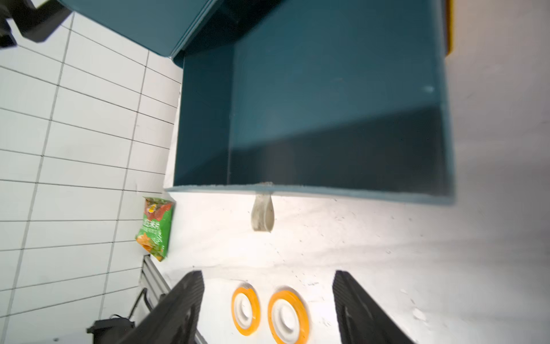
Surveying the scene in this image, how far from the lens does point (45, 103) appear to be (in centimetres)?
45.9

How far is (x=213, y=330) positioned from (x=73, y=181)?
50.4 centimetres

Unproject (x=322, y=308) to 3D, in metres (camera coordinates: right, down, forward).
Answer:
(0.055, 0.129, 0.196)

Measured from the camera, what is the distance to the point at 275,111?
0.165 m

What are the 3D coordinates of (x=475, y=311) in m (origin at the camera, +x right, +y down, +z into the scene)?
(0.135, 0.085, 0.125)

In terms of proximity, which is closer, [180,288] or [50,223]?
[180,288]

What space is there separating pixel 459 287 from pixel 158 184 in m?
0.698

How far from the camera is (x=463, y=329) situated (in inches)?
5.03

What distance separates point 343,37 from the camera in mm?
127

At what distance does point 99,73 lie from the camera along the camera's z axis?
52.3 centimetres

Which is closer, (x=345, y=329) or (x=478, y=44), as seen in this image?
(x=345, y=329)

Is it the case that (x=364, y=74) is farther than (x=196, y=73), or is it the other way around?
(x=196, y=73)

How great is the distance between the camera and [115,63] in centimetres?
54.5

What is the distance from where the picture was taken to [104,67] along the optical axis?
52.9 centimetres

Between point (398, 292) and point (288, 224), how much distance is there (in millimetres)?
121

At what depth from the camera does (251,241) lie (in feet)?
0.932

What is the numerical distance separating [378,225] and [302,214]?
8.1 cm
